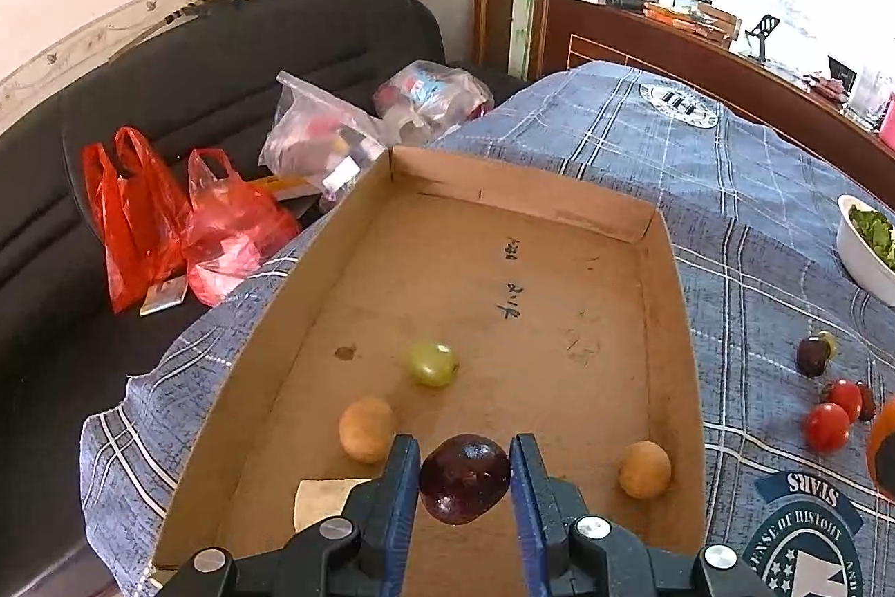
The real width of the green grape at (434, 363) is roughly 0.9 inches.
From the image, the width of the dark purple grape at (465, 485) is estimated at 1.1 inches.
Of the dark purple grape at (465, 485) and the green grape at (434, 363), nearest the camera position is the dark purple grape.
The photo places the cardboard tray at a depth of 9.1 inches.
